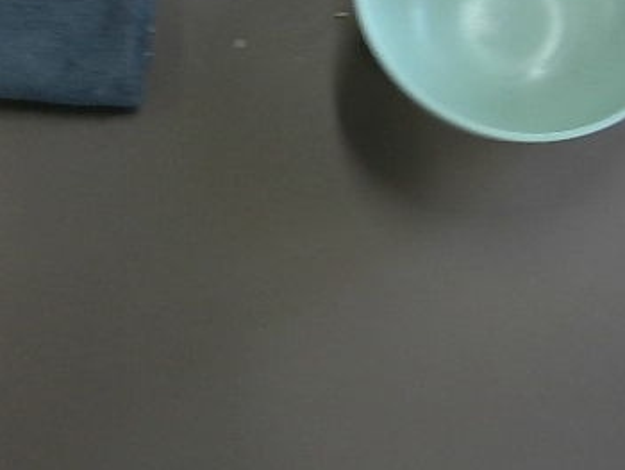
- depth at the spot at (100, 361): 34.7 centimeters
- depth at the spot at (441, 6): 34.4 centimeters
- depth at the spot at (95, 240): 35.2 centimeters
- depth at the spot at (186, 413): 34.4 centimeters
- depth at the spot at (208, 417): 34.3 centimeters
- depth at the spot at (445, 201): 34.8 centimeters
